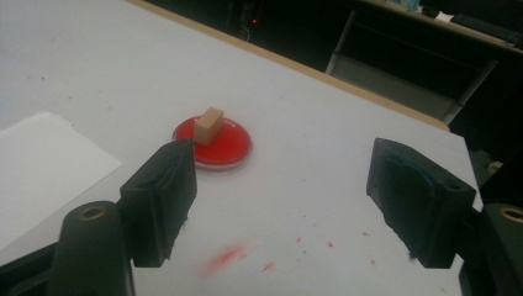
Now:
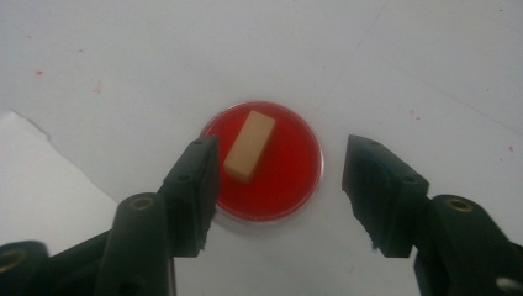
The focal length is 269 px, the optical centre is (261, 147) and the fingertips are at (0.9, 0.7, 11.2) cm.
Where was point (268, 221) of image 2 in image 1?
[222, 166]
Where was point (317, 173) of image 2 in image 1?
[250, 146]
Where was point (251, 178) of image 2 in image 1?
[210, 143]
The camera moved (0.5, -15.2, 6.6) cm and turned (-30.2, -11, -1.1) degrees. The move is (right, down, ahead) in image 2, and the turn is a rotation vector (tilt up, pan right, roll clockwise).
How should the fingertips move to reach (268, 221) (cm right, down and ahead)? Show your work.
Same point in image 1: (222, 166)
Lens distortion: small
Corrected for the turn = (222, 166) rotated by (30.2, 11, 1.1) degrees = (275, 15)
Parallax in y = 15 - 221 = -206 px
Pixels from centre = 15 - 147 = -132 px
Depth = (focal length × move down - pixels from centre × move ahead) / parallax = (269 × (-15.2) - (-132) × 6.6) / (-206) = (-4088.8 - (-871.2)) / (-206) = -3217.6 / (-206) = 15.6 cm
Right of the camera = (x - centre x) × depth / focal length = (268 - 261) × 15.6 / 269 = 0.4 cm
Down from the camera = (y - centre y) × depth / focal length = (221 - 147) × 15.6 / 269 = 4.3 cm
Offset = (right, down, depth) - fingertips = (0.4, 4.3, 15.6) - (0.9, 0.7, 11.2) = (-0.5, 3.6, 4.4) cm
Would closing now pinch that exact spot? no
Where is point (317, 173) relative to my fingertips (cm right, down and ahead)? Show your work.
Same point in image 1: (250, 146)
Lens distortion: small
Corrected for the turn = (250, 146) rotated by (30.2, 11, 1.1) degrees = (307, -12)
Parallax in y = -12 - 173 = -185 px
Pixels from centre = -12 - 147 = -159 px
Depth = (focal length × move down - pixels from centre × move ahead) / parallax = (269 × (-15.2) - (-159) × 6.6) / (-185) = (-4088.8 - (-1049.4)) / (-185) = -3039.4 / (-185) = 16.4 cm
Right of the camera = (x - centre x) × depth / focal length = (317 - 261) × 16.4 / 269 = 3.4 cm
Down from the camera = (y - centre y) × depth / focal length = (173 - 147) × 16.4 / 269 = 1.6 cm
Offset = (right, down, depth) - fingertips = (3.4, 1.6, 16.4) - (0.9, 0.7, 11.2) = (2.5, 0.9, 5.2) cm
Would closing now pinch that exact spot? no
